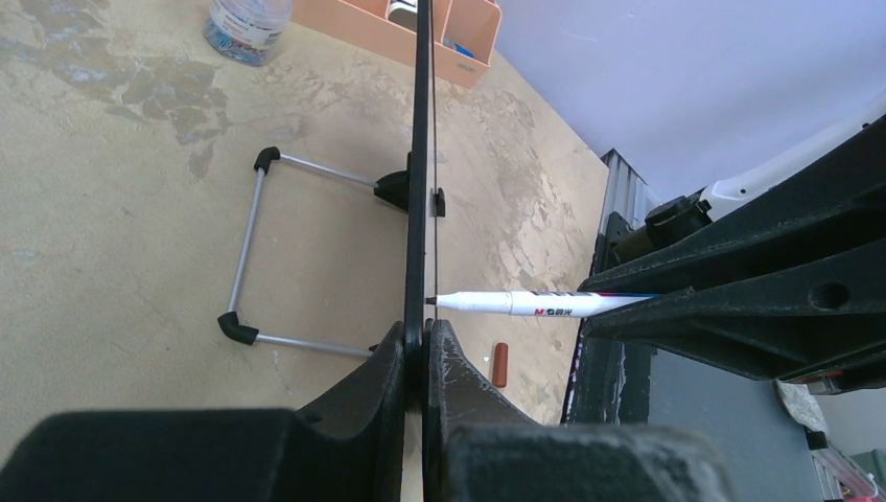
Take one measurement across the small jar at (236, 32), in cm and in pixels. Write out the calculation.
Real size ≈ 6.2 cm
Endpoints: (204, 32), (281, 32)
Apparent size = 281 - 204 = 77 px
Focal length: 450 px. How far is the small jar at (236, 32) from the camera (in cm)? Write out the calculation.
Depth = focal length · real size / apparent size = 450 · 6.2 / 77 = 36.2 cm
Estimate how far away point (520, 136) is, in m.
0.65
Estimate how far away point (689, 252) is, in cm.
16.5
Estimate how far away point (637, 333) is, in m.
0.18
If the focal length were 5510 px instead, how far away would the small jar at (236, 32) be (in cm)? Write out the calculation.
Depth = focal length · real size / apparent size = 5510 · 6.2 / 77 = 443.7 cm
